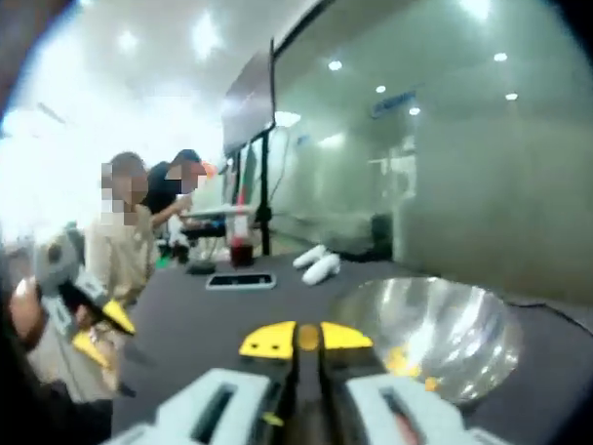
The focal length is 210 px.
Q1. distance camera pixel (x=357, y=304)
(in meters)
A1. 0.210 m

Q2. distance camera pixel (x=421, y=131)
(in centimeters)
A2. 49.0 cm

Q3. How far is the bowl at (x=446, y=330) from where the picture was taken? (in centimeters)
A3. 16.5 cm

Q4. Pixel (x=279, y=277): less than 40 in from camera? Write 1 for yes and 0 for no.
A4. 1

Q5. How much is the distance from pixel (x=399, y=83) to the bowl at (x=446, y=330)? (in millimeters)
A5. 718 mm

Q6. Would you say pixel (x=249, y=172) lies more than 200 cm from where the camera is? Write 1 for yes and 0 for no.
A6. 0

